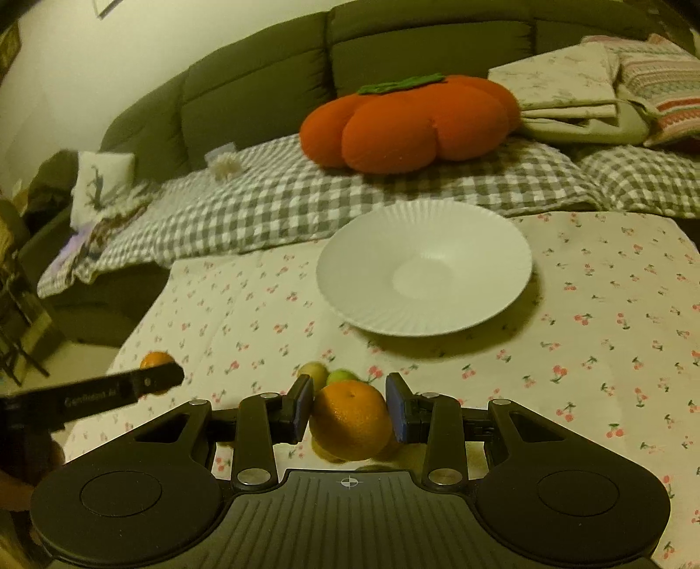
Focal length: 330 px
The camera is separated from the spot at pixel (434, 418) by 0.08 m.
The camera is separated from the spot at pixel (303, 335) by 0.32 m.
The camera is separated from the spot at pixel (440, 249) by 0.35 m.
The camera is separated from the spot at pixel (617, 247) by 0.28 m.
The camera is separated from the spot at pixel (402, 177) by 0.42 m.
The camera is separated from the spot at pixel (340, 22) by 0.70 m.
From the look of it, the spot at pixel (176, 212) is 0.56 m from the camera.
The distance separating the spot at pixel (176, 212) and the spot at pixel (340, 22) is roughly 0.74 m.
